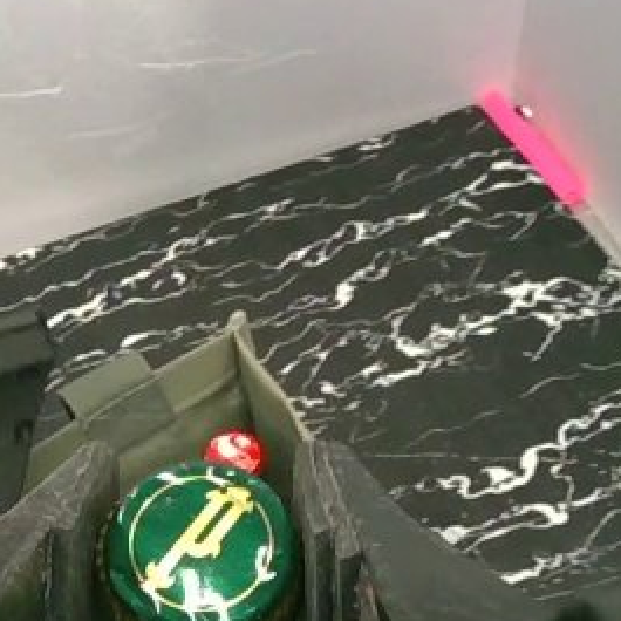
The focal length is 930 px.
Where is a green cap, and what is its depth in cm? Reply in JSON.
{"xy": [200, 544], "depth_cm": 12.1}
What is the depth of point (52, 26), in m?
0.757
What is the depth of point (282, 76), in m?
0.861
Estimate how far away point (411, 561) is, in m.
0.091
